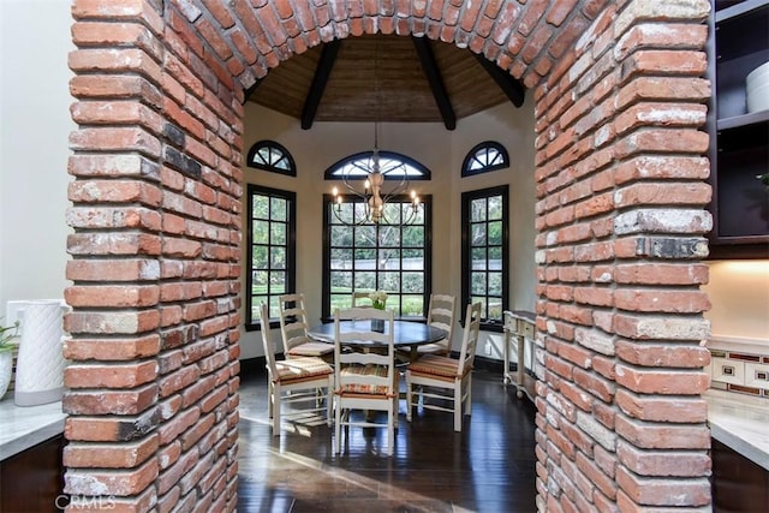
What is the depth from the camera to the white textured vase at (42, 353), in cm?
123.9
